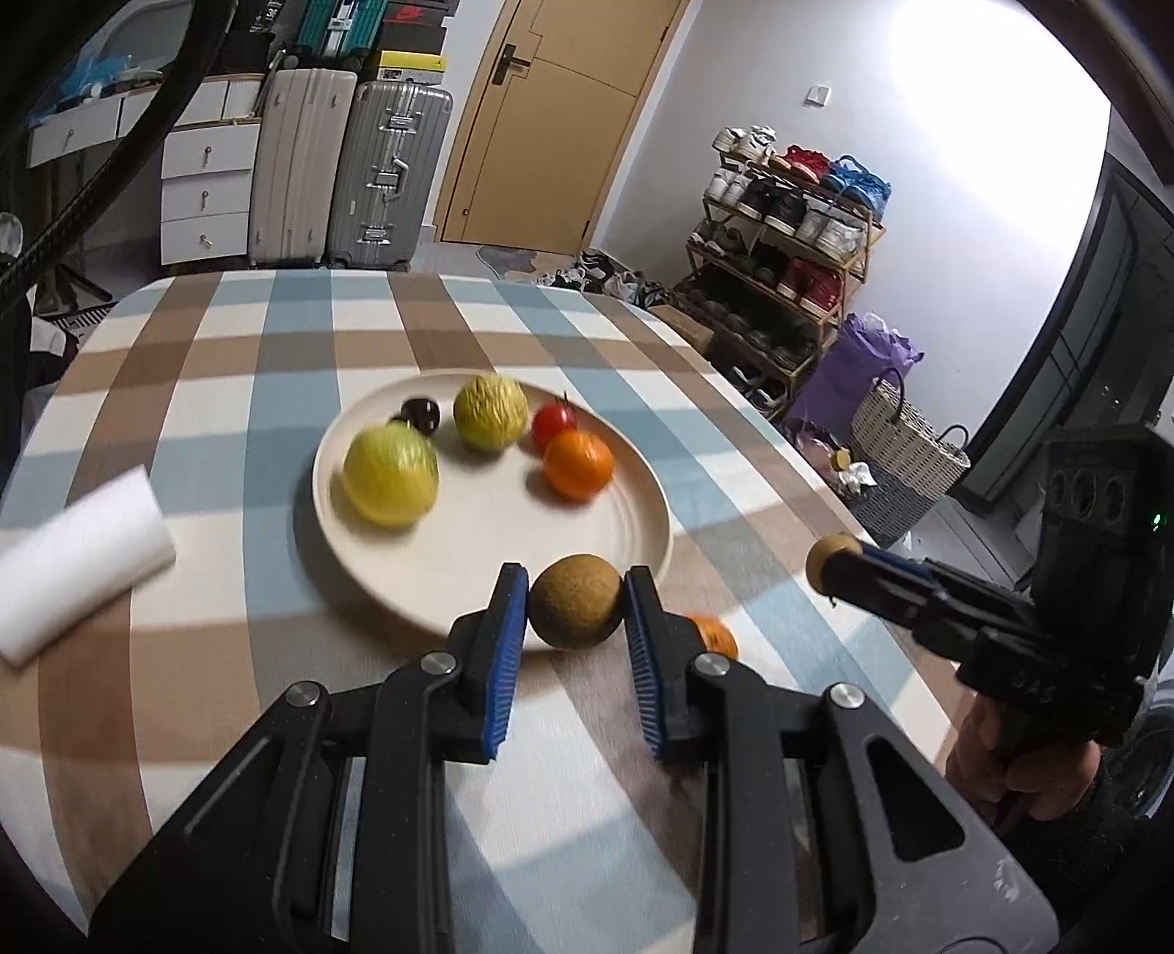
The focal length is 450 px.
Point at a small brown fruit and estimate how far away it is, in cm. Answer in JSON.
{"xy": [577, 607], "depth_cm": 11.8}
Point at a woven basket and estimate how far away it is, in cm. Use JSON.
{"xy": [910, 461], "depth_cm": 89.6}
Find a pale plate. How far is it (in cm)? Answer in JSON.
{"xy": [434, 571], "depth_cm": 21.0}
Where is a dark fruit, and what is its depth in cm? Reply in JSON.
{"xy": [422, 412], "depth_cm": 26.4}
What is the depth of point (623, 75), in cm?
177.4
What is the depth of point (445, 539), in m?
0.227
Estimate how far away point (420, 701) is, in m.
0.070
